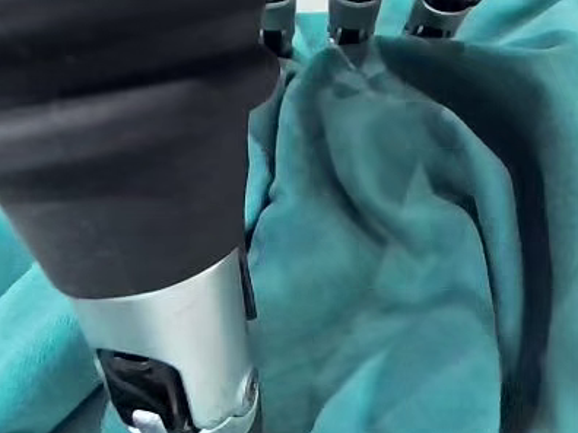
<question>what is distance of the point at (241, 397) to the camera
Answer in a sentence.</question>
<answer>The range from the camera to the point at (241, 397) is 0.073 meters.</answer>
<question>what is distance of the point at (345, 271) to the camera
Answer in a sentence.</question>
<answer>The range from the camera to the point at (345, 271) is 0.104 meters.</answer>
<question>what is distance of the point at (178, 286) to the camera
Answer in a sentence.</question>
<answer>The range from the camera to the point at (178, 286) is 0.065 meters.</answer>
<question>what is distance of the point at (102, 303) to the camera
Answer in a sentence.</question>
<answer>The range from the camera to the point at (102, 303) is 0.066 meters.</answer>
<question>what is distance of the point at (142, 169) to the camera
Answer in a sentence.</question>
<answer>The range from the camera to the point at (142, 169) is 0.056 meters.</answer>
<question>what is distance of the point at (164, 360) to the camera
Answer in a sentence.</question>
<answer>The range from the camera to the point at (164, 360) is 0.067 meters.</answer>
